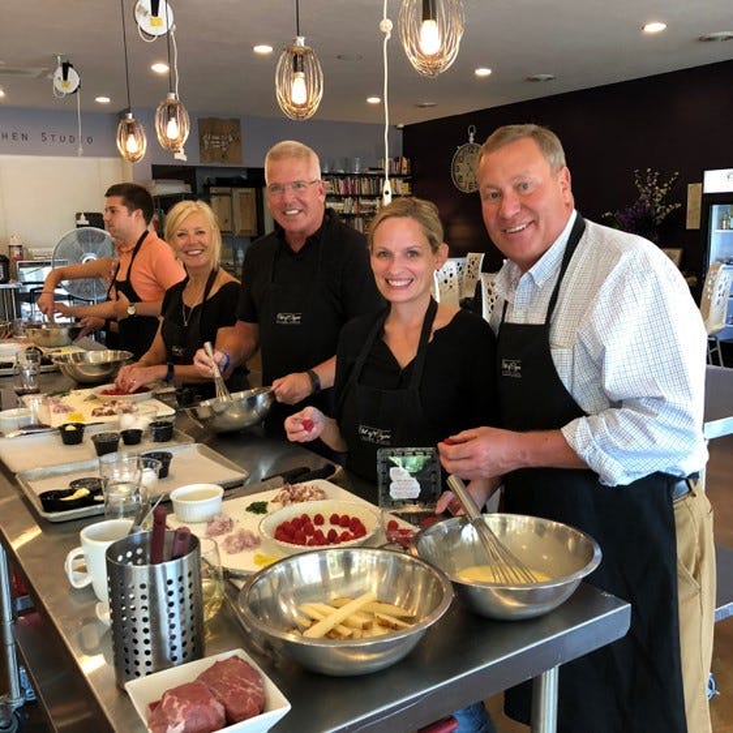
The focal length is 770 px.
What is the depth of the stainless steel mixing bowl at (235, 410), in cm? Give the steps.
Endpoints: (189, 416), (273, 395)
Actual size ≈ 26.5 cm
Apparent size = √((273 − 189)² + (416 − 395)²) = 87 px
Depth = focal length × actual size / apparent size = 770 × 26.5 / 87 = 234.5 cm
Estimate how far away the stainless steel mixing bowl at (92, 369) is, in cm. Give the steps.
Endpoints: (54, 362), (131, 359)
Actual size ≈ 32.2 cm
Apparent size = √((131 − 54)² + (362 − 359)²) = 77 px
Depth = focal length × actual size / apparent size = 770 × 32.2 / 77 = 322.0 cm
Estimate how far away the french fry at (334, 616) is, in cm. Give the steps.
Endpoints: (308, 637), (370, 594)
Actual size ≈ 11.5 cm
Apparent size = √((370 − 308)² + (637 − 594)²) = 75 px
Depth = focal length × actual size / apparent size = 770 × 11.5 / 75 = 118.1 cm
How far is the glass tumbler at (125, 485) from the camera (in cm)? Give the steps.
Endpoints: (119, 452), (125, 518)
Actual size ≈ 14.0 cm
Apparent size = √((125 − 119)² + (518 − 452)²) = 66 px
Depth = focal length × actual size / apparent size = 770 × 14.0 / 66 = 163.3 cm
